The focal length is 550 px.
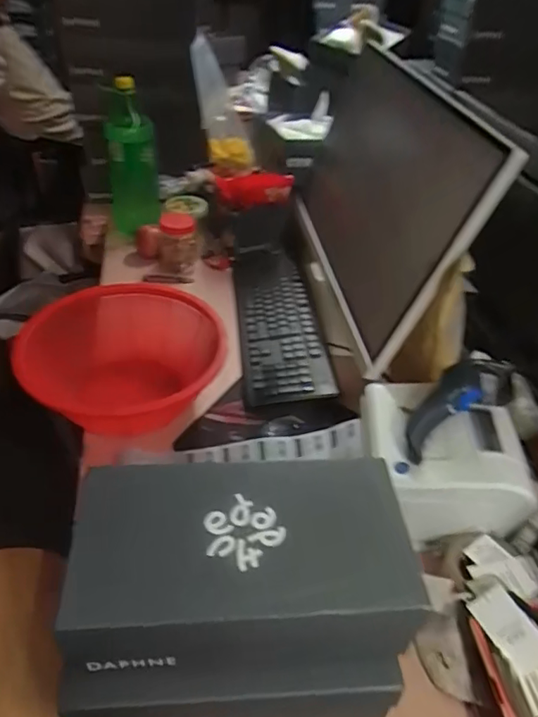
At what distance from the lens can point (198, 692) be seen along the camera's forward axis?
1.543 ft

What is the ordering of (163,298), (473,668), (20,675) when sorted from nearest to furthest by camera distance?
(473,668) → (20,675) → (163,298)

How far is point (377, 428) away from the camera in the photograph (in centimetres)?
72.4

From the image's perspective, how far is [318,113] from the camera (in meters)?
1.373

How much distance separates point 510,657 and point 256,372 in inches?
20.68

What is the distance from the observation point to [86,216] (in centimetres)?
130.0

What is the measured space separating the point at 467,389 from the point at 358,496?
23.8 centimetres

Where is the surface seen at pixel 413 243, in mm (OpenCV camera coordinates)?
(291, -232, 1111)

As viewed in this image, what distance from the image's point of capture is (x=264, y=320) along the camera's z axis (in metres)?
1.014

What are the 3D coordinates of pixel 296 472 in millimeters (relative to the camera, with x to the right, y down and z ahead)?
(27, 112, 542)

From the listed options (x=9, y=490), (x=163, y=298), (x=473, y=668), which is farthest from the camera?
(x=9, y=490)

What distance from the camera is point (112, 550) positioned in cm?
46.2

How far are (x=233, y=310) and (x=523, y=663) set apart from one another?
84.4 cm

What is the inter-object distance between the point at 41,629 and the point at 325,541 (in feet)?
1.442

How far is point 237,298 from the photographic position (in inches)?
47.16

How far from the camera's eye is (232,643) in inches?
18.06

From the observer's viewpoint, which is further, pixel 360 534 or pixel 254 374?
pixel 254 374

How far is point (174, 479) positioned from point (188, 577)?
0.098 metres

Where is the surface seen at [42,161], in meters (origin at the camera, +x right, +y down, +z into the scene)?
(-0.860, -0.748, 2.096)

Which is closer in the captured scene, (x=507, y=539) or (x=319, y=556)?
(x=319, y=556)

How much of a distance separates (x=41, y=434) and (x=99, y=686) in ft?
5.153

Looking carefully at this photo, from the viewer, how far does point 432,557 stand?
67.5cm

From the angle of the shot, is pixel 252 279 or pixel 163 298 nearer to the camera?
pixel 163 298
